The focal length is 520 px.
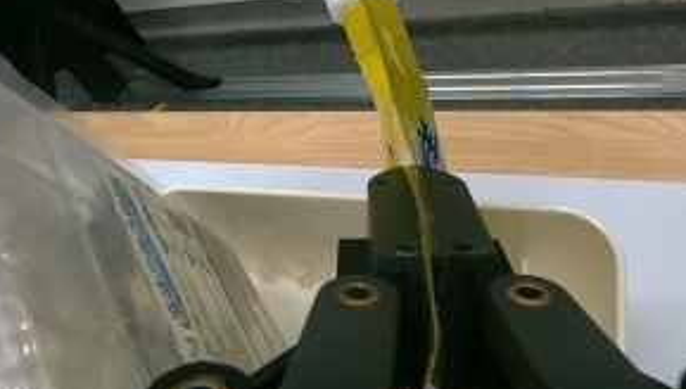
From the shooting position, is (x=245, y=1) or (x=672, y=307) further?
(x=245, y=1)

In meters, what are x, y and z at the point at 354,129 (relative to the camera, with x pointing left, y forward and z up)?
(-0.010, 0.415, 0.053)

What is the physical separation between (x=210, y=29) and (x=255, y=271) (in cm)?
145.1

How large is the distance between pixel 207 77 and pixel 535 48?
35.11 inches

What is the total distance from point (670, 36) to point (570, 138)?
3.206 ft

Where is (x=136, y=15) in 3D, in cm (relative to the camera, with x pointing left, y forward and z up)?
(66.2, 166.6, 57.8)

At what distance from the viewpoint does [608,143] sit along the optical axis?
1.116 ft

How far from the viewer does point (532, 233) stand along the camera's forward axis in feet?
0.718

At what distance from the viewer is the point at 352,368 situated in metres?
0.059

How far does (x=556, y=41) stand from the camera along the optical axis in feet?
3.856

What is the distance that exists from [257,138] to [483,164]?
191mm

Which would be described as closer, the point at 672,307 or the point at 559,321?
the point at 559,321

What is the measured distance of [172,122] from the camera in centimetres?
48.6

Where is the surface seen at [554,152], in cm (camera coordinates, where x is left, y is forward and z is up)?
(-14.6, 34.9, 2.9)

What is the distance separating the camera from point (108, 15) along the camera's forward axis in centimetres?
140.2

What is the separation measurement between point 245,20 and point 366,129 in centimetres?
128.6

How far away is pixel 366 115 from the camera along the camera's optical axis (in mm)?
421

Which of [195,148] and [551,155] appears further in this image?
[195,148]

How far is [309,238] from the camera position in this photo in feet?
0.919

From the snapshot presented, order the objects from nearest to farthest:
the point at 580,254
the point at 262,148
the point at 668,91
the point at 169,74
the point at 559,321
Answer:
the point at 559,321
the point at 580,254
the point at 262,148
the point at 668,91
the point at 169,74

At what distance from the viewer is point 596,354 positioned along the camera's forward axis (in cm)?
5.8

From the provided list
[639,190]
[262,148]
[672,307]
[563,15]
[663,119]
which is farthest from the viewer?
[563,15]

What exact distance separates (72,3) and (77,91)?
0.307m
